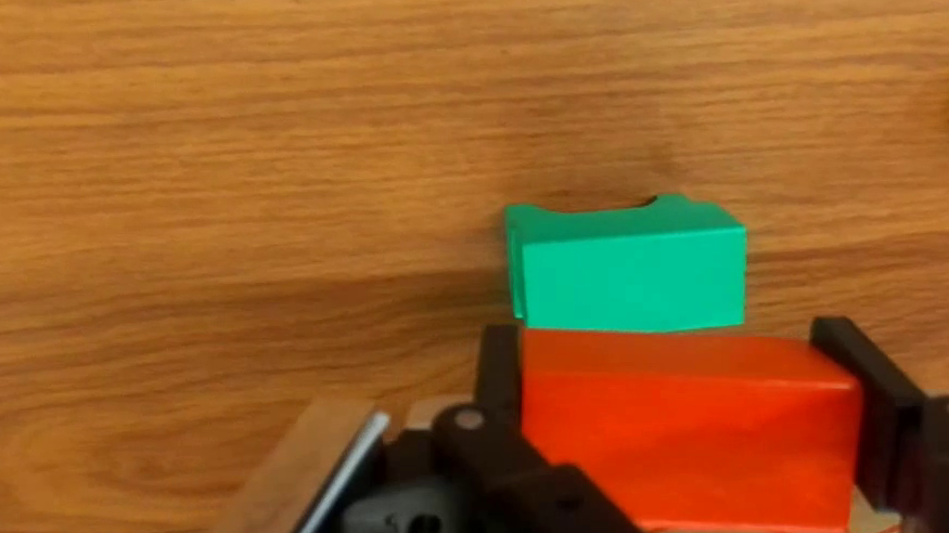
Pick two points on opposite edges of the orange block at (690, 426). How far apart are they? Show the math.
True size ≈ 3.8 cm
Opposite edges: (687, 528), (693, 334)
Size in the image = √((693 - 687)² + (528 - 334)²) = 194 px
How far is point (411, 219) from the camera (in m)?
0.260
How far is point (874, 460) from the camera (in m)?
0.137
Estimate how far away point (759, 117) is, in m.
0.257
